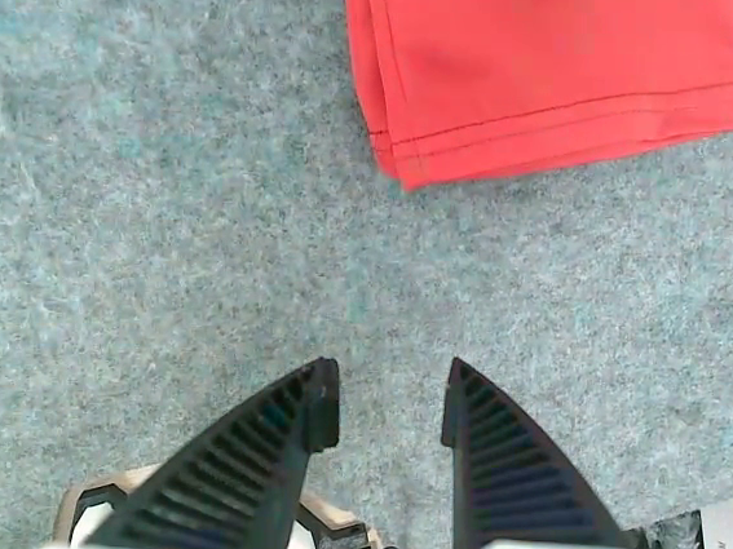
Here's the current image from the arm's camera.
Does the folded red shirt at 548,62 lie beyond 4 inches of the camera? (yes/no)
Yes

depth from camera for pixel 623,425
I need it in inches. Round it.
About 10 inches

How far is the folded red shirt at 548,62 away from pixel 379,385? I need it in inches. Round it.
About 6 inches

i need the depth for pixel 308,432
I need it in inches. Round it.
About 5 inches

